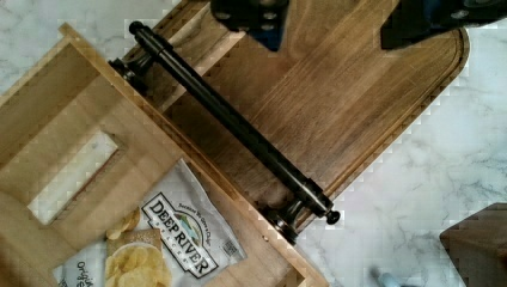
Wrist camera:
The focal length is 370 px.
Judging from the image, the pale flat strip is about 11.3cm long.
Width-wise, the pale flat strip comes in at 3.0cm.
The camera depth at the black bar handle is 38.3cm.
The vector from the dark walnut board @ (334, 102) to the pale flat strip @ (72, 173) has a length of 31.0cm.
